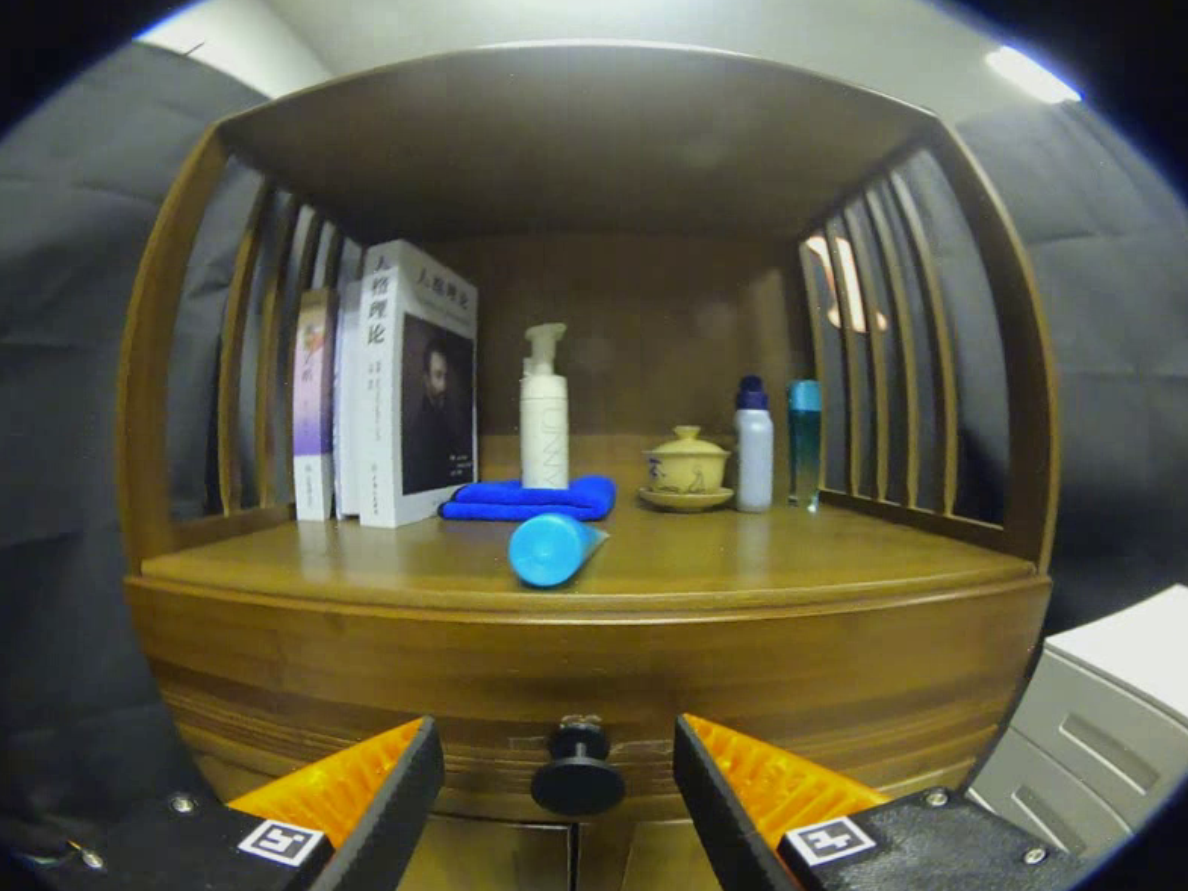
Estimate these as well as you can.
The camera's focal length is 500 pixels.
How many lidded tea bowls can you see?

Just one

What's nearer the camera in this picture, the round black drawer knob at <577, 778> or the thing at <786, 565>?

The round black drawer knob.

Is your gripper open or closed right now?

My gripper is open.

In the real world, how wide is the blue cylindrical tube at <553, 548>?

3cm.

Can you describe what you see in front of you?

A wooden cabinet with an open shelf holds books, a folded blue cloth, a white pump bottle, a blue tube, a yellow lidded bowl on a saucer and two other bottles, above a drawer with a black knob.

